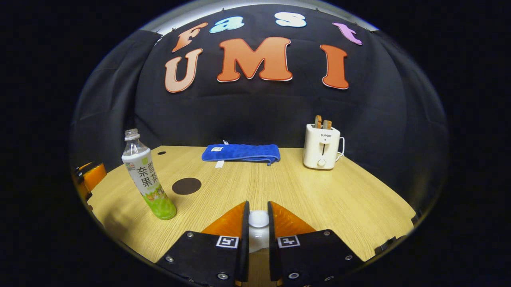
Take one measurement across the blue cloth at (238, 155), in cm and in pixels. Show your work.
Real span: about 37.3 cm
Edges: (202, 155), (280, 155)
Span in the image = 280 - 202 = 78 px
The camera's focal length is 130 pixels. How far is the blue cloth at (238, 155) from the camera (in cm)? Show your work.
Depth = focal length * real span / span in the image = 130 * 37.3 / 78 = 62.2 cm
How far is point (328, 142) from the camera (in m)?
0.422
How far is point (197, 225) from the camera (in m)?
0.193
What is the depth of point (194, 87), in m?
0.590
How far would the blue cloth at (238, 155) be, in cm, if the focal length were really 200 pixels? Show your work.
Depth = focal length * real span / span in the image = 200 * 37.3 / 78 = 95.6 cm
